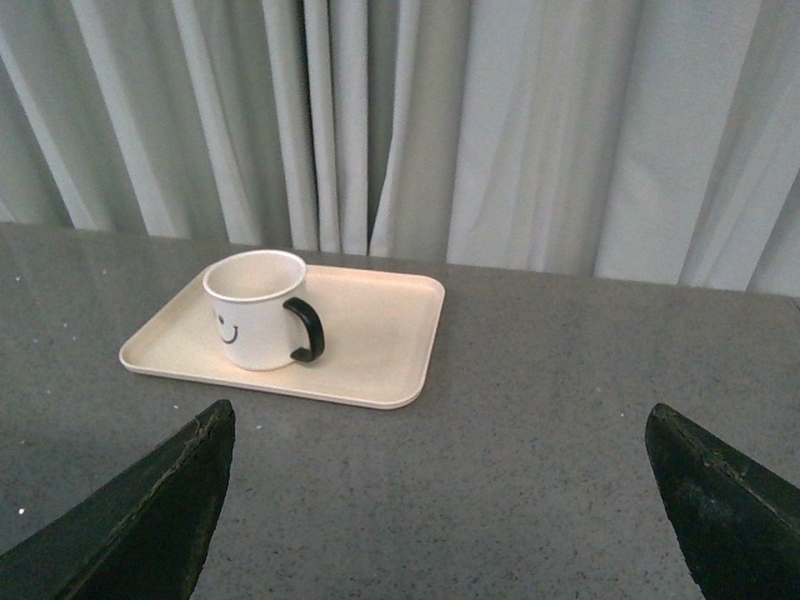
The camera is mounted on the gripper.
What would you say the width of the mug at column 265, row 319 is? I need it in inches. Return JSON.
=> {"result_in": 3.3}
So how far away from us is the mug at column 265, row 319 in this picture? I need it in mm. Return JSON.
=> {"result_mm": 438}
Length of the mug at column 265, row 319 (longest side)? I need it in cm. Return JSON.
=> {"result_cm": 12.3}
